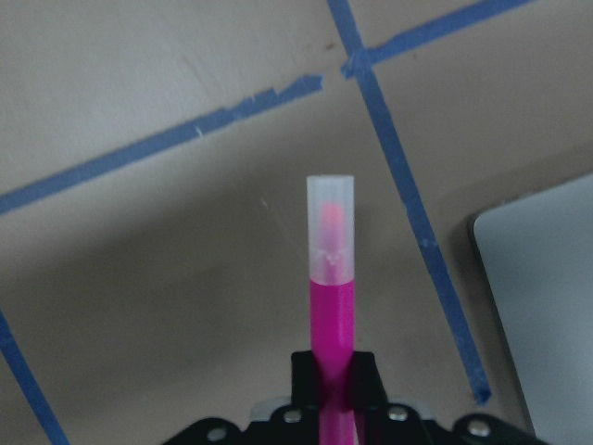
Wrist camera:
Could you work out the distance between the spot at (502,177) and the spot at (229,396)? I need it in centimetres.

18.7 centimetres

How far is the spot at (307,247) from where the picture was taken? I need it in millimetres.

225 millimetres

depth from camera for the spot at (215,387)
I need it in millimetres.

236 millimetres

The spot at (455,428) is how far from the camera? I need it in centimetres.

10.7 centimetres

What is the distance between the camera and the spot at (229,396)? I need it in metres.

0.237 metres

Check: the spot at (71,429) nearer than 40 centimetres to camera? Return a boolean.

True

